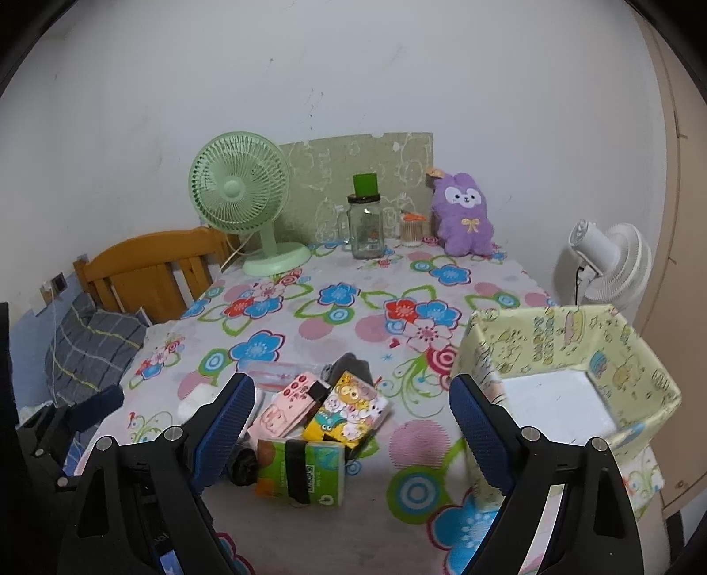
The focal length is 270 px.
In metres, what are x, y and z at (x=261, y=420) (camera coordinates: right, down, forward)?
(-0.088, 0.116, 0.241)

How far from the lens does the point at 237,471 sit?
0.174 metres

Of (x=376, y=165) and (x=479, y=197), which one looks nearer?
(x=479, y=197)

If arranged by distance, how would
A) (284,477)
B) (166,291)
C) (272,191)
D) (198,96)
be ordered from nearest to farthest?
(284,477), (272,191), (198,96), (166,291)

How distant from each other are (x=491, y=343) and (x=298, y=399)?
0.628 ft

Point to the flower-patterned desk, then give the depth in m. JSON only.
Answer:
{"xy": [336, 309], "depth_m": 0.439}

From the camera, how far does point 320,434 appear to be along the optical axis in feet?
0.716

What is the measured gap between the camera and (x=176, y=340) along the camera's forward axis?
40.2 cm

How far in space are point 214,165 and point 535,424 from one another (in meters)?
0.624

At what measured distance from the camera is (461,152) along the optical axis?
579 mm

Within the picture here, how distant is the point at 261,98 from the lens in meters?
0.527

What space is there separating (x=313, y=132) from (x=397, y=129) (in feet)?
0.687

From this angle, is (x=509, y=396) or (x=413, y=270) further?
(x=413, y=270)

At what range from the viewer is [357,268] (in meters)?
0.568

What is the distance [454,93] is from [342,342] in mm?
648

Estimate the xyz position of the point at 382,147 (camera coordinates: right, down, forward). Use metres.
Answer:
(0.078, -0.385, 0.594)

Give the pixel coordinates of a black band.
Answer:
[301,471]

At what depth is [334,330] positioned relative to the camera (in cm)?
39.2

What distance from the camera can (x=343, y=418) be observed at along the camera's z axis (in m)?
0.218
